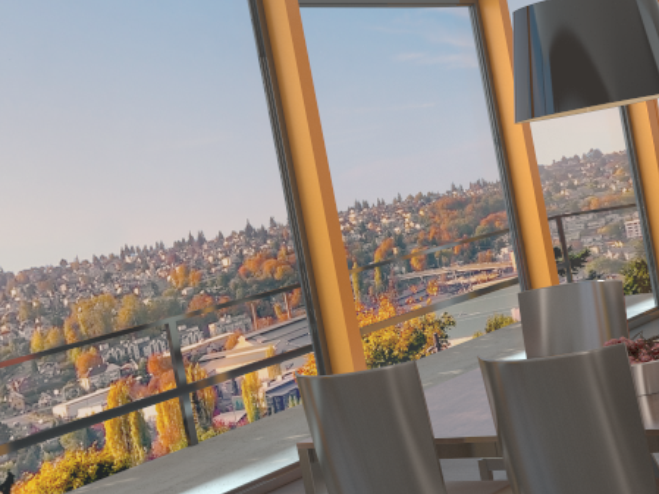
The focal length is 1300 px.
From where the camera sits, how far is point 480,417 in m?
4.09

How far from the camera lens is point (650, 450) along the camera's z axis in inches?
137

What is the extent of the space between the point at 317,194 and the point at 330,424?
3565 millimetres

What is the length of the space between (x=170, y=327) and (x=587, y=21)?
3.45m

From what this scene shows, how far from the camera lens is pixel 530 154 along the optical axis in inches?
356

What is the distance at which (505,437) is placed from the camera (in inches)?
140

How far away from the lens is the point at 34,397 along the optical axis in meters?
6.06

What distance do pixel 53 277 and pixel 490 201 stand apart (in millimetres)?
3668

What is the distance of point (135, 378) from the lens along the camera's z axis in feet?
21.3

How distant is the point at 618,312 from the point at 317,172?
2.80 m

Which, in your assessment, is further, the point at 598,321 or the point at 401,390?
the point at 598,321

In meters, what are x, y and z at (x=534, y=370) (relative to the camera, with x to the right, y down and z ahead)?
(0.54, 0.32, 3.38)

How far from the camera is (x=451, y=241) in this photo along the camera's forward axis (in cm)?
856

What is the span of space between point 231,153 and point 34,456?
198 centimetres

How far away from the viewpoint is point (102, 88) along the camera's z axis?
654 cm

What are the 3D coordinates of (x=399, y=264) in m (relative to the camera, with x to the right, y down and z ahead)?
(0.44, 0.11, 8.12)

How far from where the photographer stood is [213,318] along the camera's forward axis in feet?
22.7

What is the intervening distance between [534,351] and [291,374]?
241 cm

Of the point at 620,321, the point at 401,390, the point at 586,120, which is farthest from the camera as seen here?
the point at 586,120

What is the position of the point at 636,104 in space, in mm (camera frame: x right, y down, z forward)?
(2529, -1173, 10528)

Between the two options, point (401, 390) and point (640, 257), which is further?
point (640, 257)

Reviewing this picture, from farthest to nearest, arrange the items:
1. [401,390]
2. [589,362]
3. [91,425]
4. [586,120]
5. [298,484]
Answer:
[586,120], [298,484], [91,425], [401,390], [589,362]

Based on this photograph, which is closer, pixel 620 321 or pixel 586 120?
pixel 620 321
